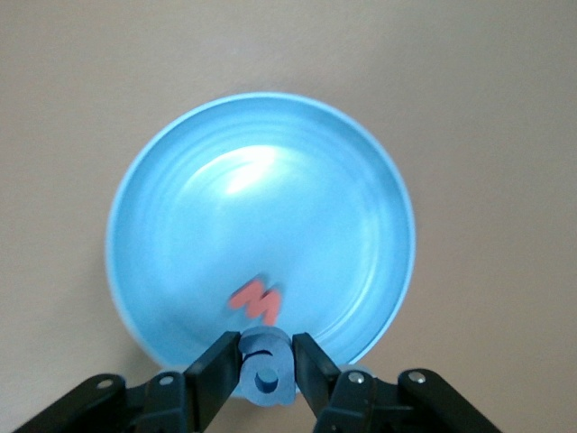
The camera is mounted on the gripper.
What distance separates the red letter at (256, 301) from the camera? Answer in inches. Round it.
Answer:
9 inches
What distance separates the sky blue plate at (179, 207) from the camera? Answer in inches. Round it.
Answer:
9 inches
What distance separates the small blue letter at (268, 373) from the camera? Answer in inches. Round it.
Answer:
6 inches
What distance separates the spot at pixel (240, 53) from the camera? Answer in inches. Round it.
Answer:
9 inches
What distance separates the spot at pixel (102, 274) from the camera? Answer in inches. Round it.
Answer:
9 inches
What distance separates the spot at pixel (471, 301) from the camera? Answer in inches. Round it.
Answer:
11 inches
